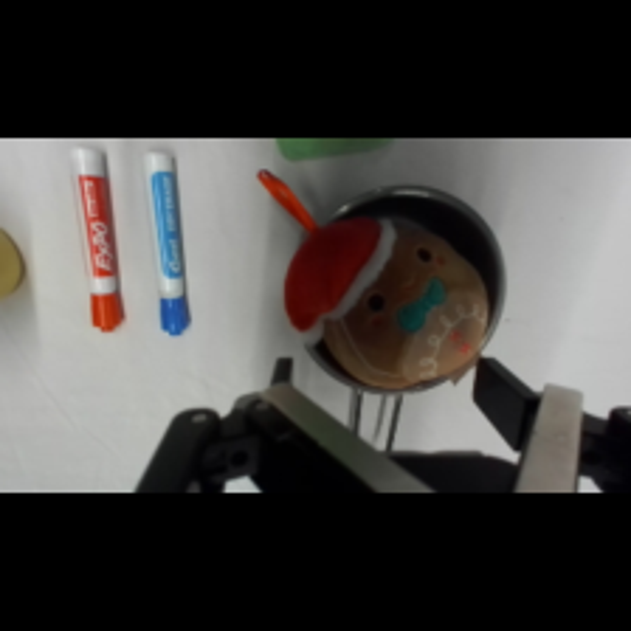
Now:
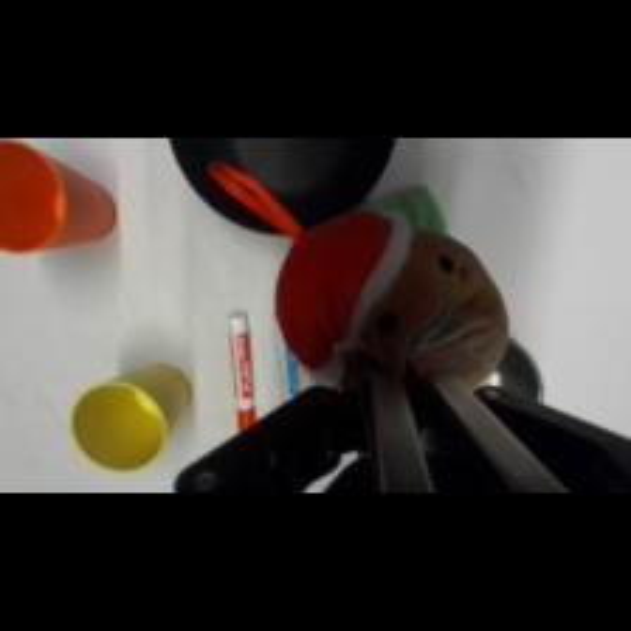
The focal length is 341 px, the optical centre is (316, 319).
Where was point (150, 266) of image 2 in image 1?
out of view
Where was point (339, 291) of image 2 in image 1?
moved
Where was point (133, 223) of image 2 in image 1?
out of view
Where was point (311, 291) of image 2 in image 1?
moved
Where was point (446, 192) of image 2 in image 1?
out of view
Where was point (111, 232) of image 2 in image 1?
out of view
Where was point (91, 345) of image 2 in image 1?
out of view
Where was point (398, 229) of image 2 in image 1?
moved
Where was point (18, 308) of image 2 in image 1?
out of view
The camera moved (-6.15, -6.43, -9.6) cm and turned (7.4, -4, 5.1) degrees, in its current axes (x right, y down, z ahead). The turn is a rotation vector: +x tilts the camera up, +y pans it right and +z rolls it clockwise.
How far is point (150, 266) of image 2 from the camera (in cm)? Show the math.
In image 1: out of view, so can't triangulate
Depth ~ 33.0 cm
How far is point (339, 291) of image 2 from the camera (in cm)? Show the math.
In image 1: it moved, so can't triangulate
Depth ~ 12.6 cm
